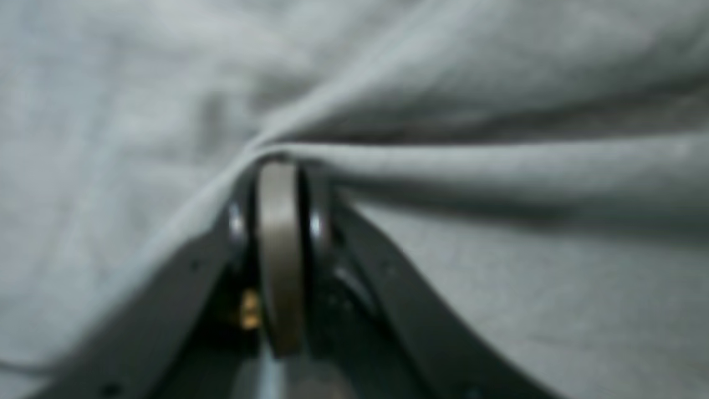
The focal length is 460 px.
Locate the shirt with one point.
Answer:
(512, 98)

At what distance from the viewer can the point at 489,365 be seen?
0.207 feet

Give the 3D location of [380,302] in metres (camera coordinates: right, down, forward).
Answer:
(0.004, 0.017, 0.074)

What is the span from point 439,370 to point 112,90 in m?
0.13

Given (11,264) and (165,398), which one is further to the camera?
(11,264)

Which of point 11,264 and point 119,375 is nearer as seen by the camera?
point 119,375

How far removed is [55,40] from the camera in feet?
0.44

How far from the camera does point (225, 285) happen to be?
0.08 m

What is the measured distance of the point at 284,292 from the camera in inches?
3.45

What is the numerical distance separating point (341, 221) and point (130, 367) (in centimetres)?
4.9

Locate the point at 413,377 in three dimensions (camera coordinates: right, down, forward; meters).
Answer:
(0.008, 0.025, 0.063)

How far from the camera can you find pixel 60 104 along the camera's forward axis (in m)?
0.14

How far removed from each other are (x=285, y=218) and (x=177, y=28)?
3.36 inches

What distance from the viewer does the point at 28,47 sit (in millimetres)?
135

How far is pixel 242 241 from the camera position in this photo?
0.09 metres

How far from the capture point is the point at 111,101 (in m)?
0.14

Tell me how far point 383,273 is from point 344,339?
0.02 meters
